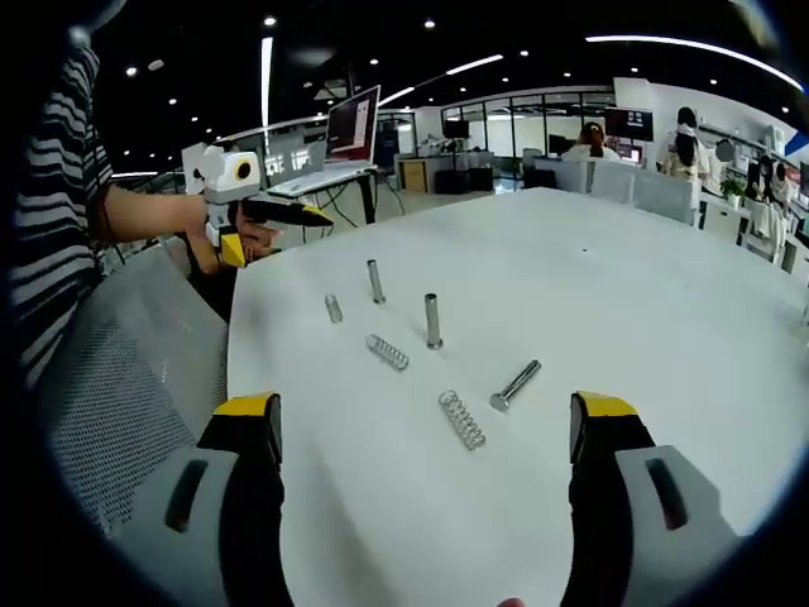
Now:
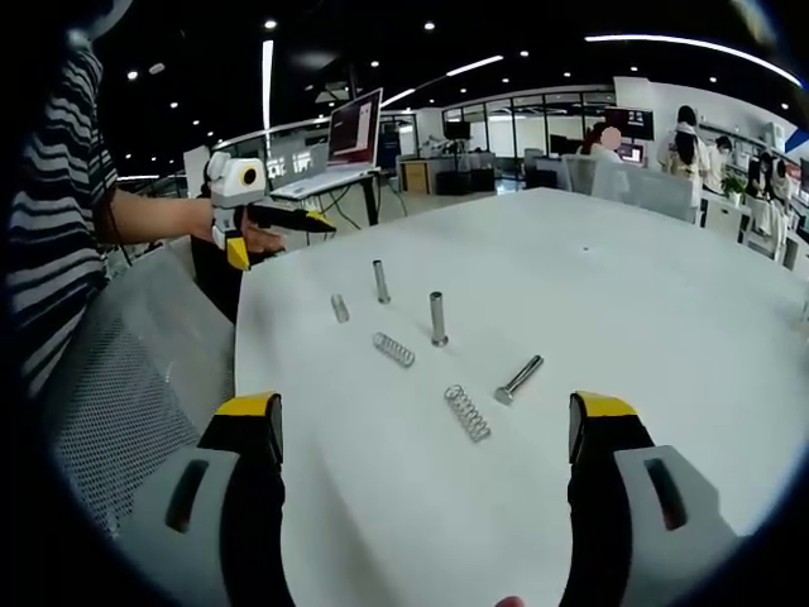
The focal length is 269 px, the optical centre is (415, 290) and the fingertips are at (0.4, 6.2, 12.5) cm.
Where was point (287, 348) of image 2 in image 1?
[282, 349]
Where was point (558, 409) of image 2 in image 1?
[556, 412]
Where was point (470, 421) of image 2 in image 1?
[465, 428]
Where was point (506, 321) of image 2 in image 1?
[502, 325]
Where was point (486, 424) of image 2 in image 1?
[480, 431]
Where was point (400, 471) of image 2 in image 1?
[394, 475]
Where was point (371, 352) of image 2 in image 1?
[364, 354]
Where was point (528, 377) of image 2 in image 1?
[525, 383]
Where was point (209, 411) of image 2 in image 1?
[204, 412]
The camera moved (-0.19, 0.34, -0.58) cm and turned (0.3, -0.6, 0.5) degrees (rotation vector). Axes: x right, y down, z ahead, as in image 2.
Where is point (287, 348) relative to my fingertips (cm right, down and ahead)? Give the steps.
Same point in image 1: (282, 349)
Lens distortion: small
Corrected for the turn = (282, 349) rotated by (-0.3, 0.6, -0.5) degrees = (286, 351)
Parallax in y = 351 - 348 = 3 px, too small to triangulate
Estimated depth ≈ 30.0 cm
Right of the camera ≈ -15.8 cm
Down from the camera ≈ 7.2 cm
From the fingertips = (right, down, depth) - fingertips = (-15.8, 7.2, 30.0) - (0.4, 6.2, 12.5) = (-16.2, 1.0, 17.5) cm
Would closing now pinch that exact spot? no
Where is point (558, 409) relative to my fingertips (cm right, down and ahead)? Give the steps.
Same point in image 1: (556, 412)
Lens distortion: too large to triangulate
Estimated depth ≈ 18.6 cm
Right of the camera ≈ 12.0 cm
Down from the camera ≈ 10.0 cm
From the fingertips = (right, down, depth) - fingertips = (12.0, 10.0, 18.6) - (0.4, 6.2, 12.5) = (11.6, 3.8, 6.1) cm
Would closing now pinch that exact spot? no
